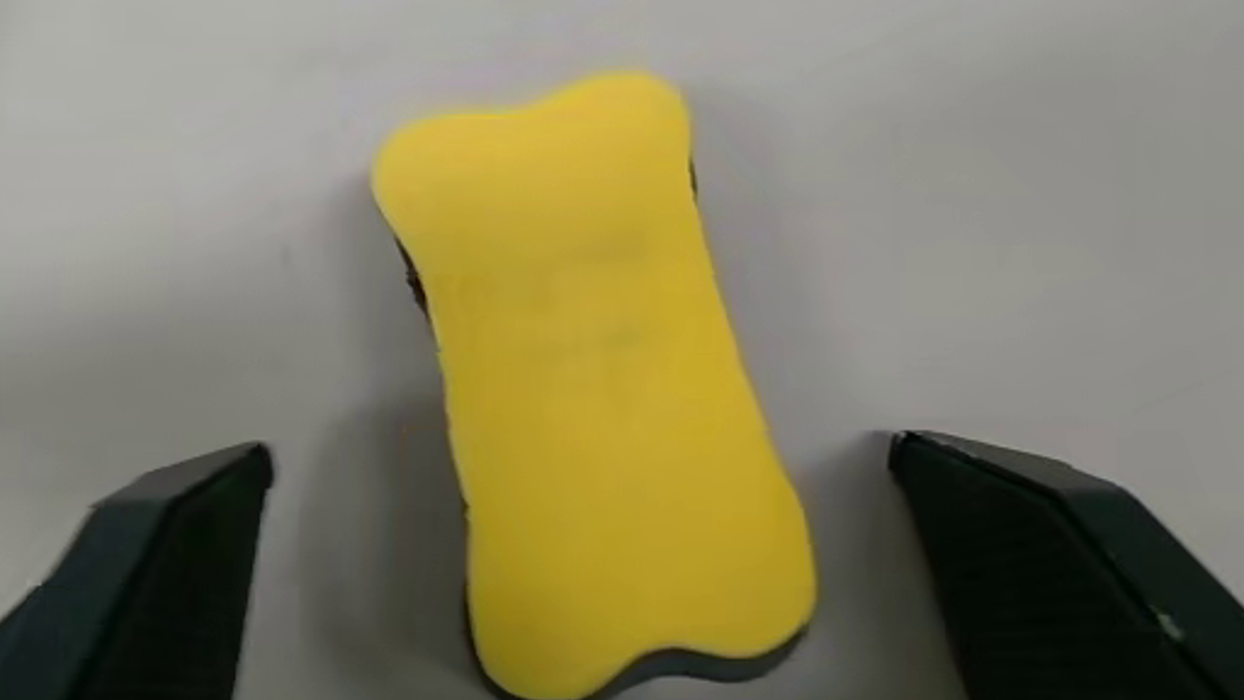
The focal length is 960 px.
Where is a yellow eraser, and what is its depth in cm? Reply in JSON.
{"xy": [606, 377], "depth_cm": 9.6}
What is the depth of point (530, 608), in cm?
8.9
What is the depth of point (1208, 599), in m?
0.065
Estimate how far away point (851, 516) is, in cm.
10.2
